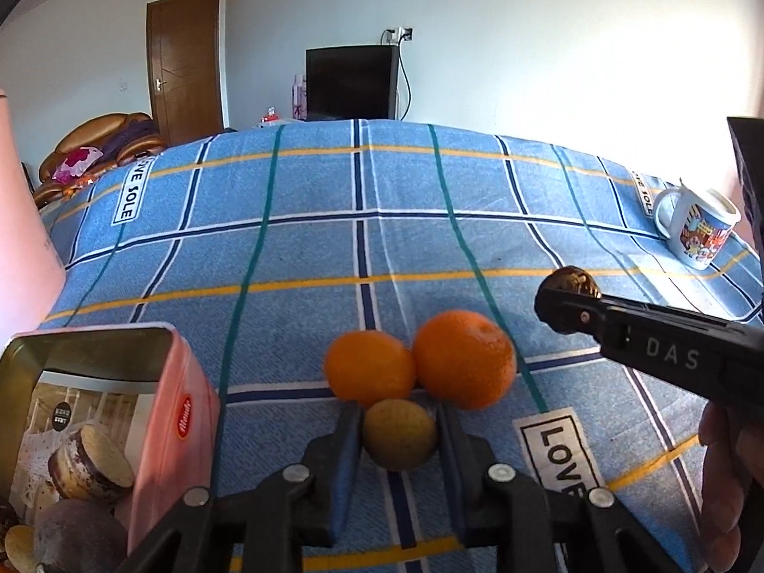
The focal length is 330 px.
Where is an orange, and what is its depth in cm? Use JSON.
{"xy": [464, 357], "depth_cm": 13.2}
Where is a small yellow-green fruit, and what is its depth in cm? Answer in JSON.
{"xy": [401, 436], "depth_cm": 10.5}
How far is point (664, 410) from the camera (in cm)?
15.1
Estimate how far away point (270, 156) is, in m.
0.264
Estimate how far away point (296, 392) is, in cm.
14.9
